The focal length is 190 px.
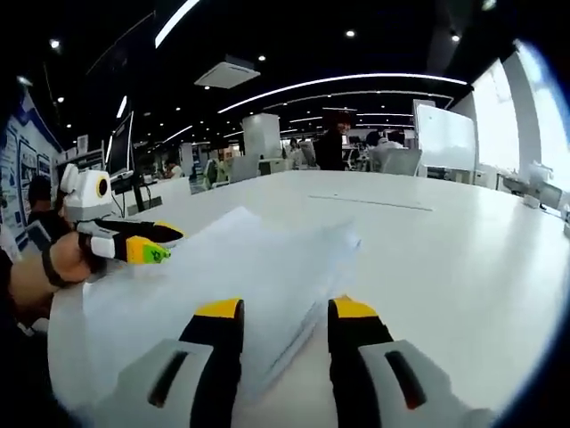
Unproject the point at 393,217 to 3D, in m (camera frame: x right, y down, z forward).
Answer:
(0.193, 0.001, 0.297)

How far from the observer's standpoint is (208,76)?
7.884 ft

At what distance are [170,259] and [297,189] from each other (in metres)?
0.440

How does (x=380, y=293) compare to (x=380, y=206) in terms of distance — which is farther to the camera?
(x=380, y=206)

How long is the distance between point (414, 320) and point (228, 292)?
15.5 cm

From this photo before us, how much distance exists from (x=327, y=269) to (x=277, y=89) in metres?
4.835

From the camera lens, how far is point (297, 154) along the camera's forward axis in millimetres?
3507

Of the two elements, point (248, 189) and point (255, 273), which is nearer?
point (255, 273)

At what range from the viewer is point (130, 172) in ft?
1.675

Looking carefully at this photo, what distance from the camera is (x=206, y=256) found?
213 millimetres

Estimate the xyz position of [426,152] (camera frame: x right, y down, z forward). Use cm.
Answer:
(131.5, -59.5, 131.4)

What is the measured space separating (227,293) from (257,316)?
4.0 centimetres

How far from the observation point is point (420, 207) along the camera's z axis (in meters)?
0.331

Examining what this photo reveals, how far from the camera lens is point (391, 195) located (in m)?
0.431

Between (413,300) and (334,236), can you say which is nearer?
(413,300)

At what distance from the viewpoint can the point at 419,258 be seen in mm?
170

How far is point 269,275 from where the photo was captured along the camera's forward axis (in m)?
0.170
